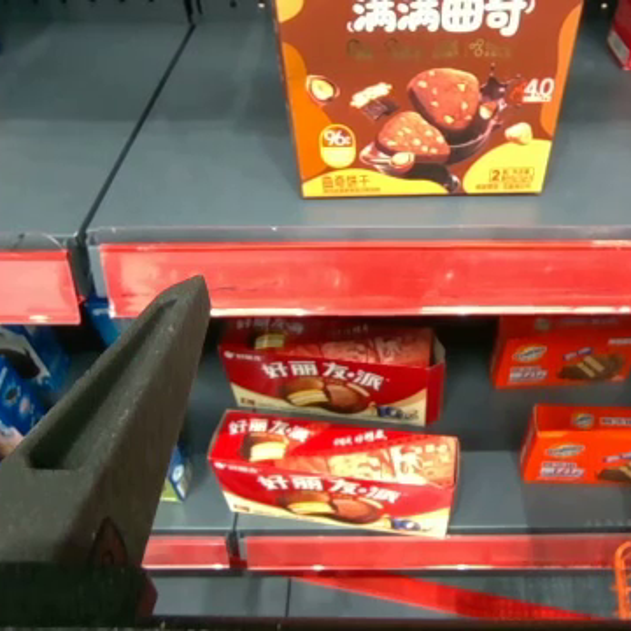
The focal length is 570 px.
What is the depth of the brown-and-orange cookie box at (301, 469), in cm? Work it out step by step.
True span ≈ 22.0 cm
Endpoints: (209, 457), (455, 489)
Span in the image = sqrt((455 - 209)^2 + (489 - 457)^2) = 248 px
Distance from the camera = focal length * true span / span in the image = 570 * 22.0 / 248 = 50.6 cm
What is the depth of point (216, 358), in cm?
71.9
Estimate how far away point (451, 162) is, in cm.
29.0
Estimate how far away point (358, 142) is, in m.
0.279
